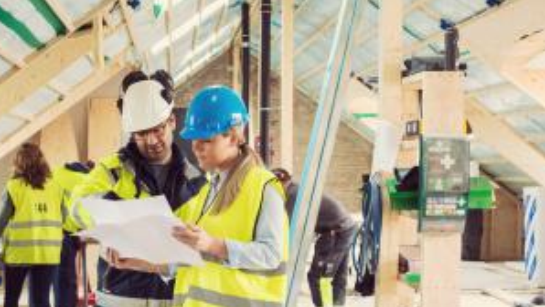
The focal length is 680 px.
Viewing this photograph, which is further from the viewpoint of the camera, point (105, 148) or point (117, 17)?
point (105, 148)

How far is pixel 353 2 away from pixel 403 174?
3.12 feet

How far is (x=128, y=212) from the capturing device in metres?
1.88

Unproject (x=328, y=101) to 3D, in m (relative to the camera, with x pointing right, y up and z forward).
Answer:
(0.28, 0.27, 3.73)

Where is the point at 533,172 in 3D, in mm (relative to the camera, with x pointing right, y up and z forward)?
(3153, -255, 9203)

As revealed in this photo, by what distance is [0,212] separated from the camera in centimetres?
439

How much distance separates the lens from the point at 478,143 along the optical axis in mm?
10079

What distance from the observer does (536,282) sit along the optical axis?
27.5 feet

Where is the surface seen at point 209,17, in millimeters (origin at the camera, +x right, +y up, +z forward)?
(-869, 1818, 9113)

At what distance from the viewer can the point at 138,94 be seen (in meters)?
2.34

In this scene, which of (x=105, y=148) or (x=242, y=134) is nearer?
(x=242, y=134)

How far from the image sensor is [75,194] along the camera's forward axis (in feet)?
7.70

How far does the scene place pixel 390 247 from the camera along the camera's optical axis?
385cm

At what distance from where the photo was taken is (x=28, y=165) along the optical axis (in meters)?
4.47

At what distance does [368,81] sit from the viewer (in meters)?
11.4

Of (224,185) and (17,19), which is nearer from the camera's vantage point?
(224,185)

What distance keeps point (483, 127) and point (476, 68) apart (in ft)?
4.07

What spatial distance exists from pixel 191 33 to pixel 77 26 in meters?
4.90

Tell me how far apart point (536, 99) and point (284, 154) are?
2.51 m

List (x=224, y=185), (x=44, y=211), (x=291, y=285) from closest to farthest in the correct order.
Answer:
(x=224, y=185) → (x=291, y=285) → (x=44, y=211)

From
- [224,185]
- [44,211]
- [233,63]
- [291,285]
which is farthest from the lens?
[233,63]

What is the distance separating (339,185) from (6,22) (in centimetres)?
1066

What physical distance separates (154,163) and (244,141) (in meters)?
0.47
